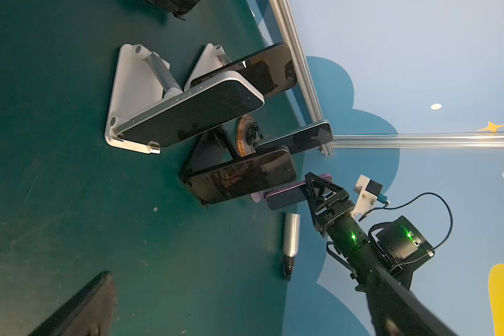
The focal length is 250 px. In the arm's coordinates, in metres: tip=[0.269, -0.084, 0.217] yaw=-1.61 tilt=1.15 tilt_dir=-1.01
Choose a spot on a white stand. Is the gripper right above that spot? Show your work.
White stand: pixel (136, 85)
Going straight down, the gripper lands at: (1, 220)
Error right in the image ≈ 0.105 m
Error up in the image ≈ 0.120 m
Image right, in the arm's axes = (cos(yaw), sin(yaw)) = (cos(-1.61), sin(-1.61)) = (-0.039, -0.999)
Image up, in the arm's axes = (-sin(yaw), cos(yaw)) = (0.999, -0.039)
Move = error right × image right + error up × image up = 0.105 × (-0.039, -0.999) + 0.120 × (0.999, -0.039) = (0.116, -0.110) m
Goal = tip + move = (0.269, -0.084) + (0.116, -0.110) = (0.385, -0.194) m
Length of the move = √(0.116² + (-0.110)²) = 0.160 m
Lined up (within 0.02 m)? 0.160 ≥ 0.02, so no
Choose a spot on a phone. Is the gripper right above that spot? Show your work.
Phone: pixel (225, 98)
Going straight down, the gripper lands at: (1, 220)
Error right in the image ≈ 0.105 m
Error up in the image ≈ 0.093 m
Image right, in the arm's axes = (cos(yaw), sin(yaw)) = (cos(-1.61), sin(-1.61)) = (-0.039, -0.999)
Image up, in the arm's axes = (-sin(yaw), cos(yaw)) = (0.999, -0.039)
Move = error right × image right + error up × image up = 0.105 × (-0.039, -0.999) + 0.093 × (0.999, -0.039) = (0.089, -0.109) m
Goal = tip + move = (0.269, -0.084) + (0.089, -0.109) = (0.358, -0.193) m
Length of the move = √(0.089² + (-0.109)²) = 0.141 m
Lined up (within 0.02 m)? 0.141 ≥ 0.02, so no
